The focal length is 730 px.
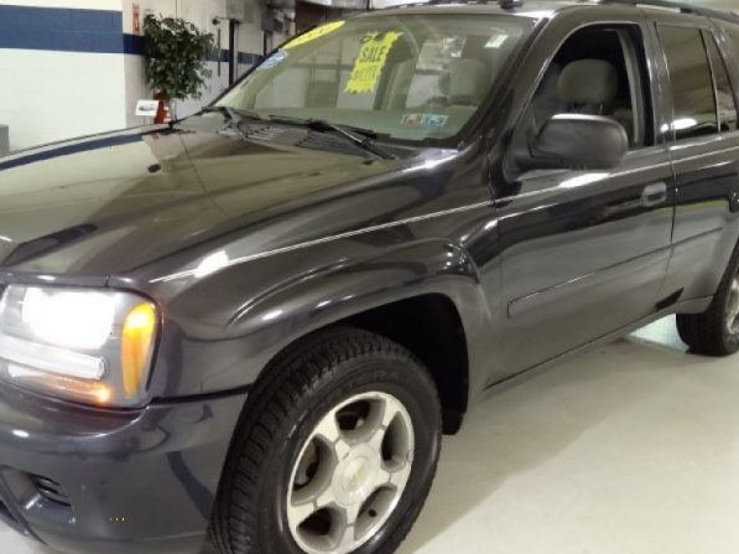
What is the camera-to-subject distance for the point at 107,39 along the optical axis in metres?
6.85

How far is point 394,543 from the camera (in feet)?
6.63

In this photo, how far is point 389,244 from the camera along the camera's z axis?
5.82 ft

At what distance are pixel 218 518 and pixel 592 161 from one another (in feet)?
4.45

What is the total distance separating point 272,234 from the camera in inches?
63.1

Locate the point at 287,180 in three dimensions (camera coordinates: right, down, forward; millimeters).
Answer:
(-207, -244, 1844)

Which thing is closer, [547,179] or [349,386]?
[349,386]

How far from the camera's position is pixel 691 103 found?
2.86m

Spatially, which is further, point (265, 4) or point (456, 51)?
point (265, 4)

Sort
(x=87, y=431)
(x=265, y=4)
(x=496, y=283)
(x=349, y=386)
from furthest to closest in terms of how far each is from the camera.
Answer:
(x=265, y=4)
(x=496, y=283)
(x=349, y=386)
(x=87, y=431)

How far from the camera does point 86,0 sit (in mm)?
6778

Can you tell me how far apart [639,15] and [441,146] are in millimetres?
1158

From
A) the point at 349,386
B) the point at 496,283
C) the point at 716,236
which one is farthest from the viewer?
the point at 716,236

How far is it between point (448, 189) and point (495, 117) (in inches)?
12.1

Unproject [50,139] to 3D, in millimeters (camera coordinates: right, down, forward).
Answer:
(-3111, -1338, 7071)

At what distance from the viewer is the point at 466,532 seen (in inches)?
86.9

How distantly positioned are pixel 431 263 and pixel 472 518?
91 cm

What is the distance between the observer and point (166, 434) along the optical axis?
1.45m

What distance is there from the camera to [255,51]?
14.0 m

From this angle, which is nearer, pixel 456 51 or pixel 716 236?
pixel 456 51

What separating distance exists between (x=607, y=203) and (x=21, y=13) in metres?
6.33

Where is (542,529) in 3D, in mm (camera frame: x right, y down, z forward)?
(526, 767, 2241)

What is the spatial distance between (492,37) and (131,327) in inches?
61.1
